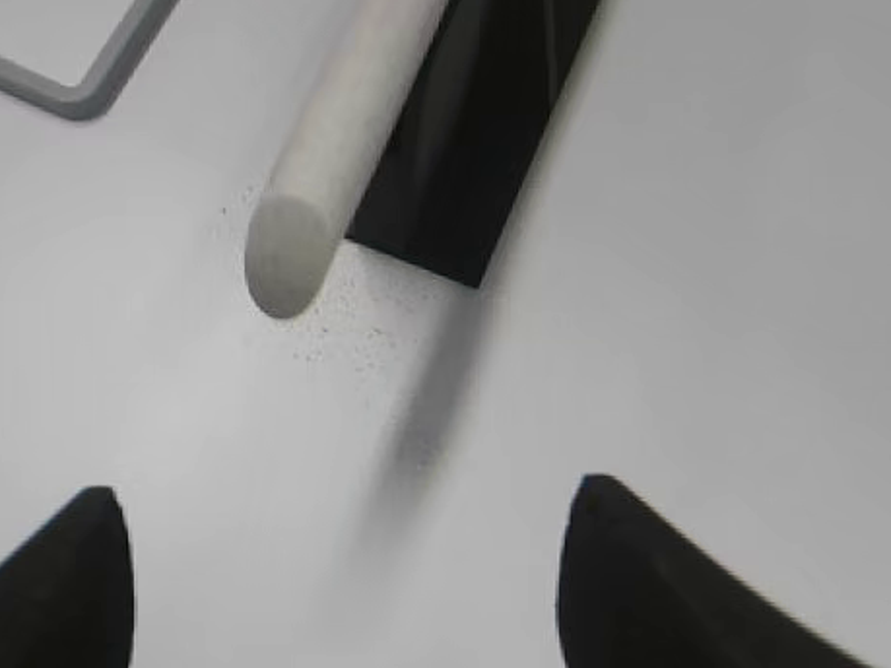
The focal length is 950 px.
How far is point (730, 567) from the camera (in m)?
0.32
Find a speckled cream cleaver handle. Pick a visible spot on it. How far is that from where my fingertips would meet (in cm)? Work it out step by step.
Where the fingertips would meet: at (349, 557), depth ~ 12.1 cm
Speckled cream cleaver handle: at (323, 171), depth ~ 19.3 cm
Forward = object depth - fingertip depth = 19.3 - 12.1 = 7.2 cm
Right of the fingertips ~ -0.6 cm
Down from the fingertips ~ -6.3 cm
Straight-line distance = sqrt(forward**2 + right**2 + down**2) = sqrt(7.2**2 + (-0.6)**2 + (-6.3)**2) = 9.6 cm
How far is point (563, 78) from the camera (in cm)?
36.7
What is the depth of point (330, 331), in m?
0.34
